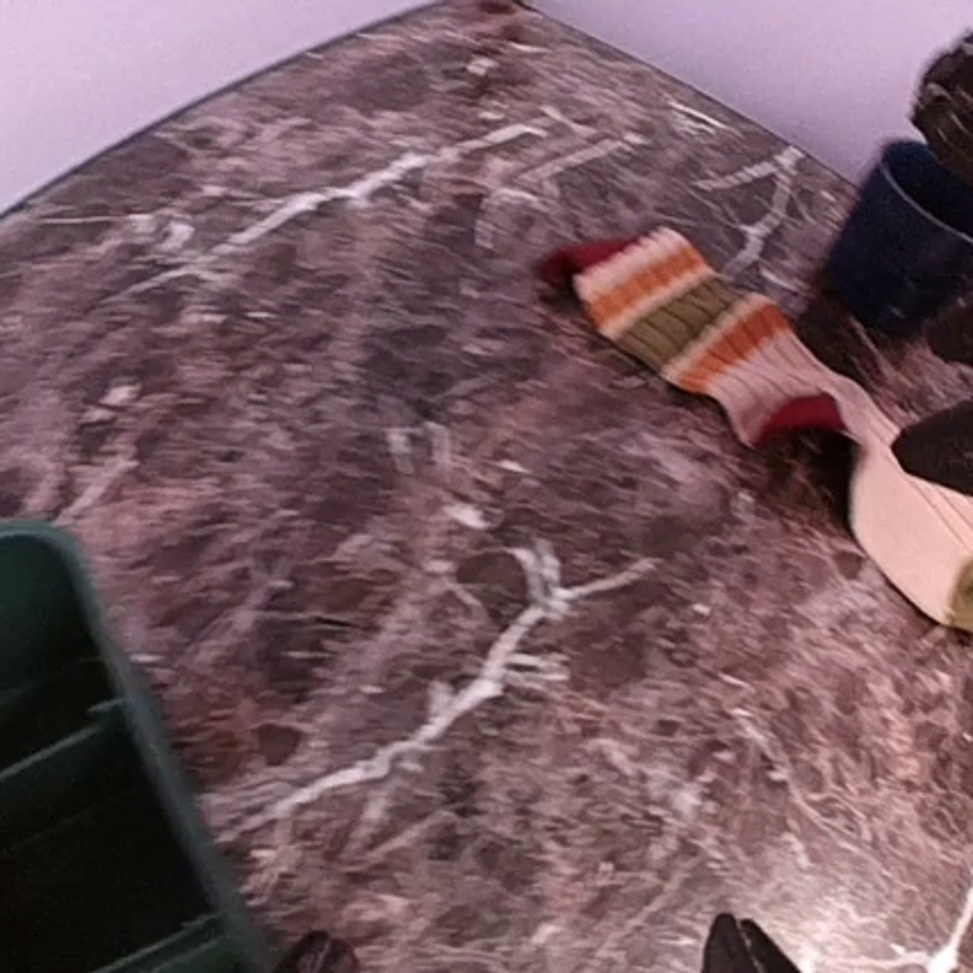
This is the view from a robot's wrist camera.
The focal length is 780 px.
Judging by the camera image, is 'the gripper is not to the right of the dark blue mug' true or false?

True.

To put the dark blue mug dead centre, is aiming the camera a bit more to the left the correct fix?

No.

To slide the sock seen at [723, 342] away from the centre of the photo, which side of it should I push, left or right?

Left.

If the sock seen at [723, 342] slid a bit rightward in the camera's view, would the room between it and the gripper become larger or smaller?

Larger.

